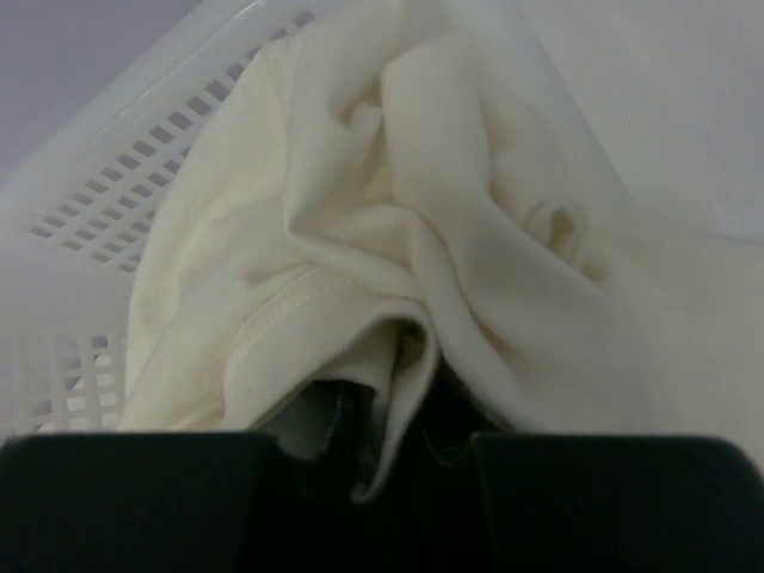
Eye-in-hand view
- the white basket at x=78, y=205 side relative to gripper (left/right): left
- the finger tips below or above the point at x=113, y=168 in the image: below
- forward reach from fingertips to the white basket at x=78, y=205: 3.0 inches
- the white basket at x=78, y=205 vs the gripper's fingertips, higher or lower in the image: higher
